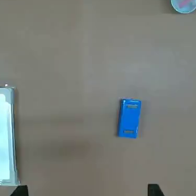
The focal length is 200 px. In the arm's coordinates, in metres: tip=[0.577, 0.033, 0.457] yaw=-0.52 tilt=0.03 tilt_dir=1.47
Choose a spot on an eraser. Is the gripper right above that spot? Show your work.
Eraser: pixel (130, 118)
Spot straight below the gripper: (100, 119)
Offset right in the picture ≈ 0.084 m
Offset up in the picture ≈ 0.006 m
Picture right, in the arm's axes = (cos(yaw), sin(yaw)) = (cos(-0.52), sin(-0.52)) = (0.868, -0.497)
Picture up, in the arm's axes = (-sin(yaw), cos(yaw)) = (0.497, 0.868)
Move = offset right · picture right + offset up · picture up = 0.084 · (0.868, -0.497) + 0.006 · (0.497, 0.868) = (0.076, -0.037) m
Target = tip + move = (0.577, 0.033) + (0.076, -0.037) = (0.653, -0.004) m
Distance to move = √(0.076² + (-0.037)²) = 0.085 m
Lined up (within 0.02 m)? 0.085 ≥ 0.02, so no
